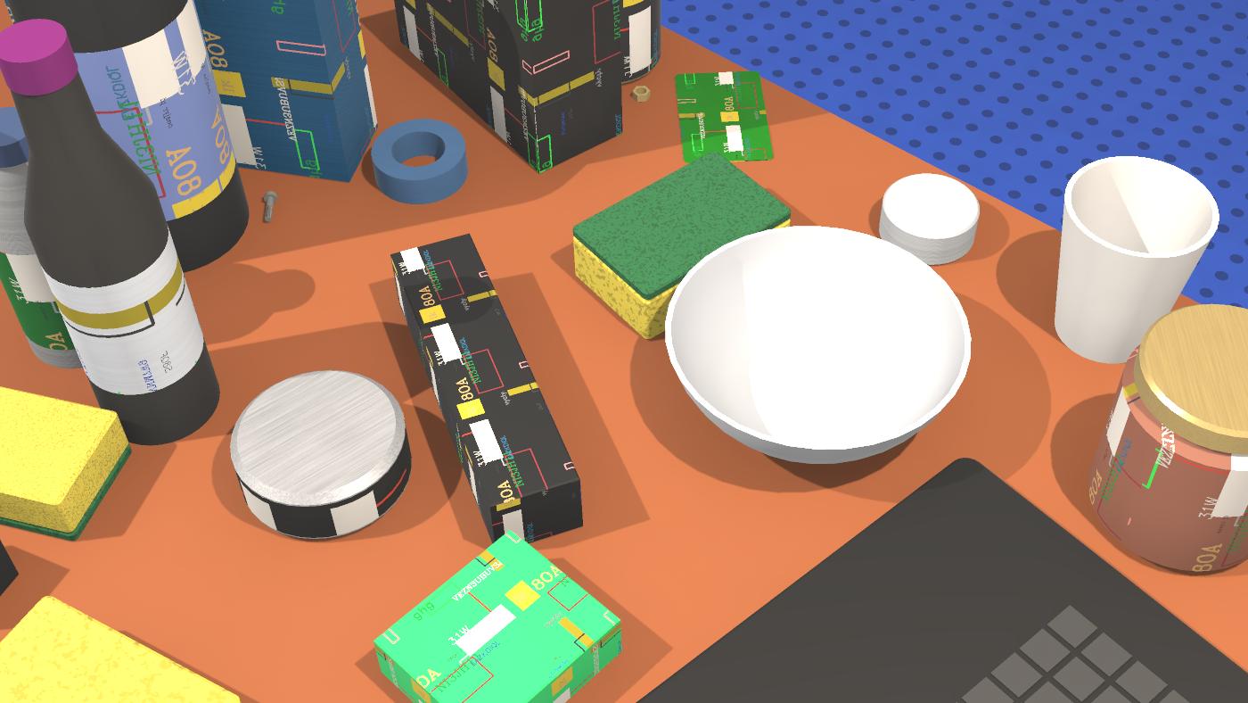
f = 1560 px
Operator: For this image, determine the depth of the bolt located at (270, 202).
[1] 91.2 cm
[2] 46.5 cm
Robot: 1
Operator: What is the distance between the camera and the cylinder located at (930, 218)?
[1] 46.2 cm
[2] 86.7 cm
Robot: 2
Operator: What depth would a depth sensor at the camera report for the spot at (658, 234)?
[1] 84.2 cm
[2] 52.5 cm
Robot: 1
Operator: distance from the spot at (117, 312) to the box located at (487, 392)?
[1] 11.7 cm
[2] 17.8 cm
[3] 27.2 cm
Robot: 2
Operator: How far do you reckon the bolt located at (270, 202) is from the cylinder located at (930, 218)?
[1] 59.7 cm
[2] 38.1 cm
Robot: 2
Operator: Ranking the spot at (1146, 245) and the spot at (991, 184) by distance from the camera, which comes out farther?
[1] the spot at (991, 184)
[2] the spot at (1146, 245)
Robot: 1
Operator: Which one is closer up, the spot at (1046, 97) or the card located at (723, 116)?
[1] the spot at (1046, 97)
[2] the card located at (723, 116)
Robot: 2
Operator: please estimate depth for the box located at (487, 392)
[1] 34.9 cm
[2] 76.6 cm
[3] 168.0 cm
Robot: 2
